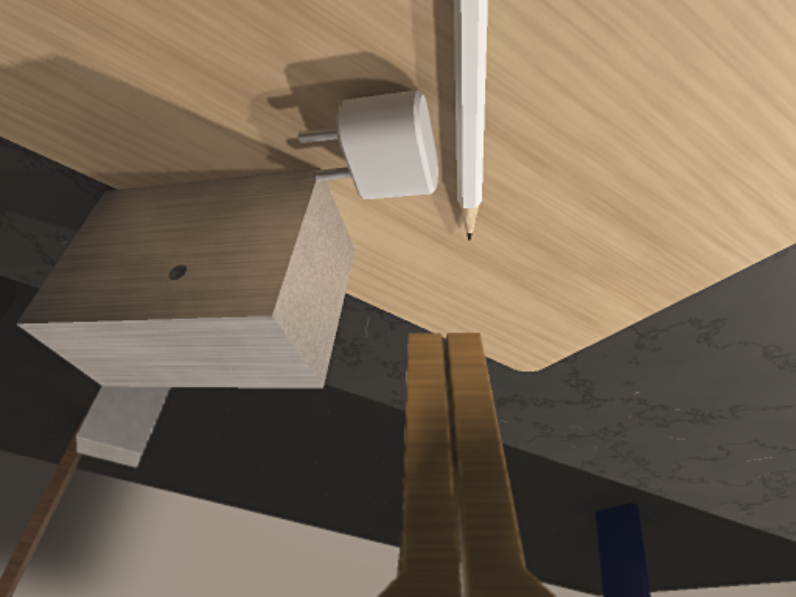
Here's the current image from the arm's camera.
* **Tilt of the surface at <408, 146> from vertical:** 89 deg
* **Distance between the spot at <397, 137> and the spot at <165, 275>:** 4 inches
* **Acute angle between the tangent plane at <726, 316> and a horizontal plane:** 0 deg
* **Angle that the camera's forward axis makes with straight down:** 54 deg
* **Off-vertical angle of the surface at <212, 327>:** 90 deg
